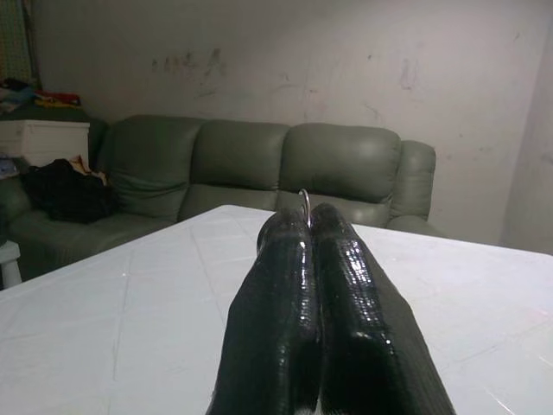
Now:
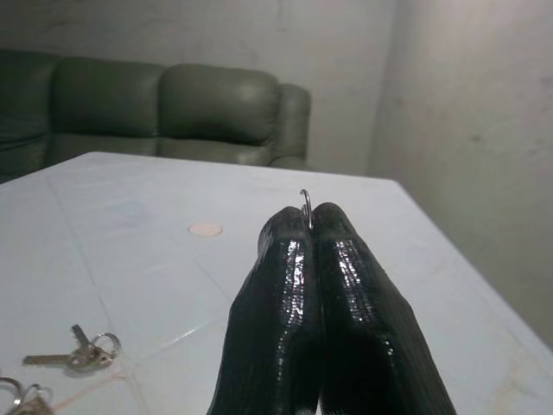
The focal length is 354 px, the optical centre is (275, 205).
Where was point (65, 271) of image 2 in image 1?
[208, 327]
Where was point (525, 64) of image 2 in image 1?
out of view
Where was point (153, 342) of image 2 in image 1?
out of view
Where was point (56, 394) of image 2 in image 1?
out of view
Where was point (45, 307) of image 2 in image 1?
[193, 363]
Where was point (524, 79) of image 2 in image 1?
out of view
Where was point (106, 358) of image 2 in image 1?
out of view
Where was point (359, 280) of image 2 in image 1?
on the gripper
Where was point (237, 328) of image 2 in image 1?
on the gripper
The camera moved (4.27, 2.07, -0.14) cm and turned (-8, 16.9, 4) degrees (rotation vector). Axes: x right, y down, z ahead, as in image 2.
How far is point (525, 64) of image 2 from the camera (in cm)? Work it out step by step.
Same point in image 1: out of view, so can't triangulate
Depth ≈ 76.9 cm
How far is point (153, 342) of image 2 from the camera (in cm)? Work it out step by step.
Same point in image 1: out of view, so can't triangulate
Depth ≈ 29.2 cm
